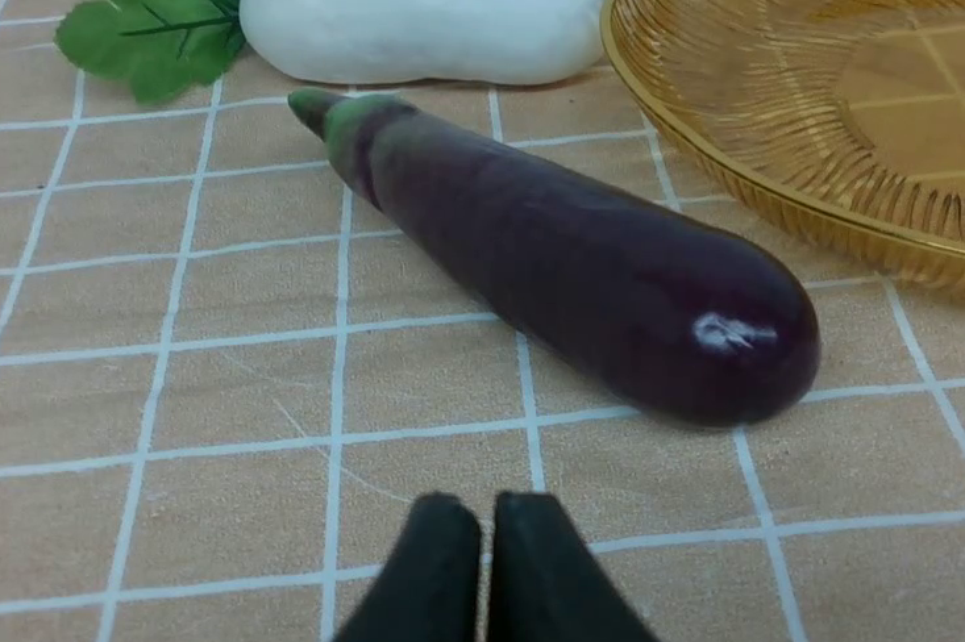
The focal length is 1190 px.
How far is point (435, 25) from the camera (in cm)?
37.3
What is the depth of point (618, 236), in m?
0.259
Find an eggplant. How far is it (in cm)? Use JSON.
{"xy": [636, 288], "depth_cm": 25.0}
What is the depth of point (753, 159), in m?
0.341
